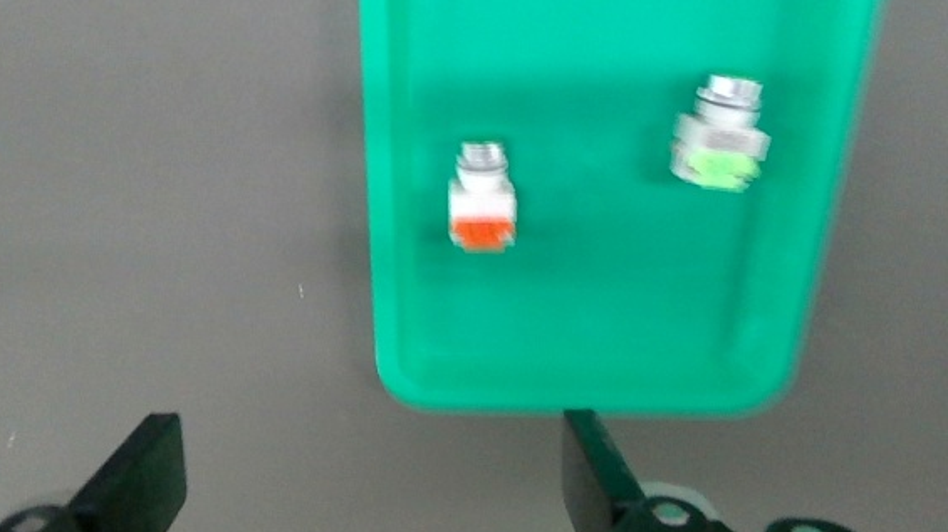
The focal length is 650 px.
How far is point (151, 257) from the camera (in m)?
0.43
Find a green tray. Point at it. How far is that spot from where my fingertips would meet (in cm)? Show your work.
Where the fingertips would meet: pixel (375, 454), depth ≈ 16.4 cm
Green tray: pixel (428, 51), depth ≈ 36.9 cm
Forward = object depth − fingertip depth = 36.9 − 16.4 = 20.5 cm
Right of the fingertips ≈ 1.7 cm
Down from the fingertips ≈ -15.2 cm
Total distance = √(forward² + right² + down²) = √(20.5² + 1.7² + (-15.2)²) = 25.6 cm
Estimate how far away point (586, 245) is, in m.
0.41
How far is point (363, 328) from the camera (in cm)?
44.3
